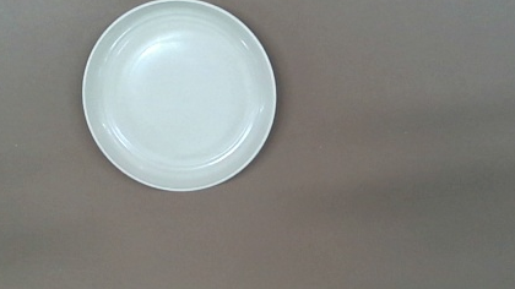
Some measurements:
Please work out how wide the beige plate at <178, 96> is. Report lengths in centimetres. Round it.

20 cm.

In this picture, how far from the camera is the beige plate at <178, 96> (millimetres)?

505 mm.

